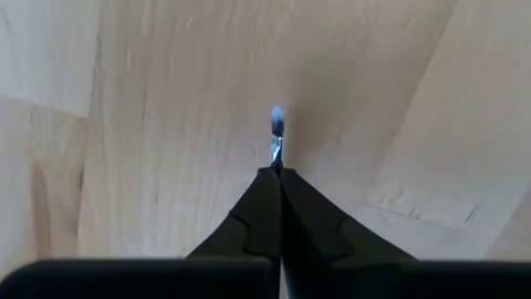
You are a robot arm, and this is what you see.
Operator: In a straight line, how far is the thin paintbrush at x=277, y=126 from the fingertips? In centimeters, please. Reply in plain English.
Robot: The thin paintbrush at x=277, y=126 sits 1.8 centimeters from the gripper's fingertips.
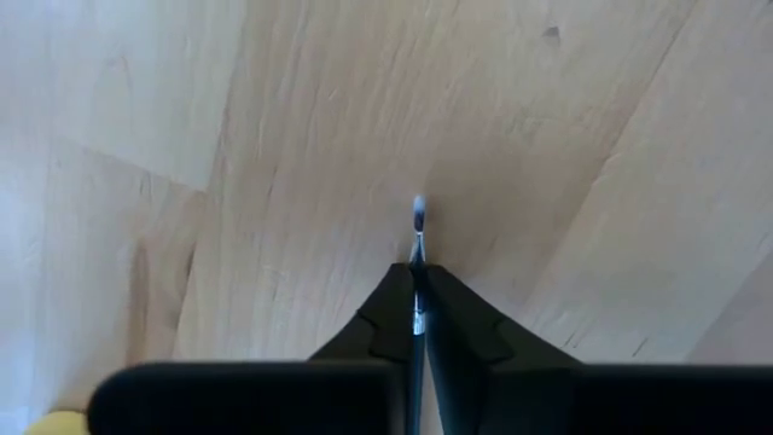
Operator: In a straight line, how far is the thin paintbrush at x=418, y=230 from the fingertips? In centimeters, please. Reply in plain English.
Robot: The thin paintbrush at x=418, y=230 sits 1.7 centimeters from the gripper's fingertips.
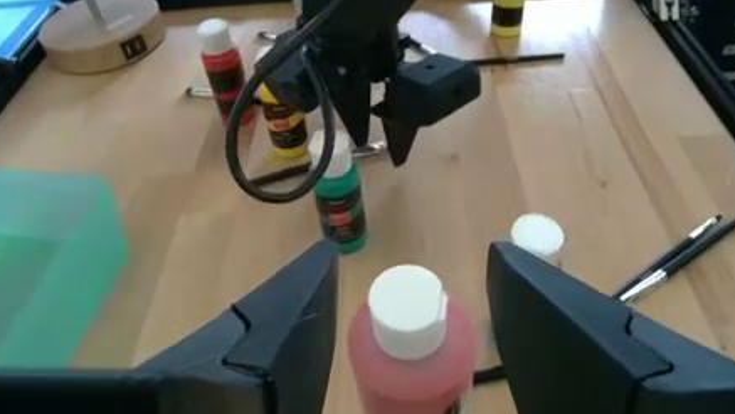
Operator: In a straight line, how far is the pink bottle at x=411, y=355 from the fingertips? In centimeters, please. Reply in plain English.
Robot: The pink bottle at x=411, y=355 sits 9.4 centimeters from the gripper's fingertips.
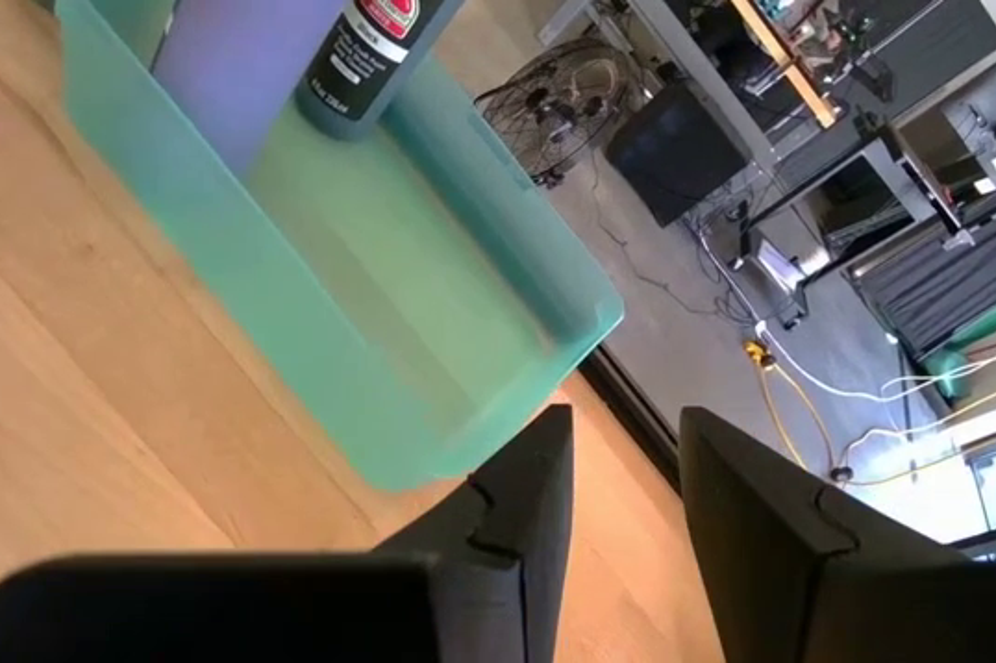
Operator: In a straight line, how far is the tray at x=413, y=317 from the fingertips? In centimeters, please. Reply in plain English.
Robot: The tray at x=413, y=317 sits 25.8 centimeters from the gripper's fingertips.
